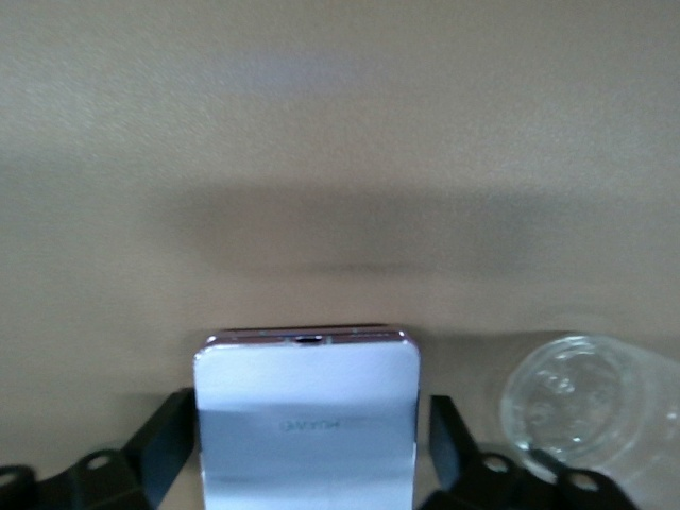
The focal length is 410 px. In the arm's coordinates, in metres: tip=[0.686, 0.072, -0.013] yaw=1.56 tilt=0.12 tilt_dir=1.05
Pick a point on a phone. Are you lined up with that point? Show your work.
Phone: pixel (306, 421)
Spot straight below the gripper: (315, 406)
Gap right in the image ~ -0.004 m
Gap up in the image ~ 0.009 m (as if seen from straight overhead; perspective puts the point's pixel below the landing spot)
Image right, in the arm's axes = (cos(yaw), sin(yaw)) = (cos(1.56), sin(1.56)) = (0.011, 1.000)
Image up, in the arm's axes = (-sin(yaw), cos(yaw)) = (-1.000, 0.011)
Move = gap right * image right + gap up * image up = -0.004 * (0.011, 1.000) + 0.009 * (-1.000, 0.011) = (-0.009, -0.004) m
New position = tip + move = (0.686, 0.072) + (-0.009, -0.004) = (0.677, 0.068) m
Distance to move = sqrt((-0.009)**2 + (-0.004)**2) = 0.010 m
Lined up (within 0.02 m)? 0.010 < 0.02, so yes
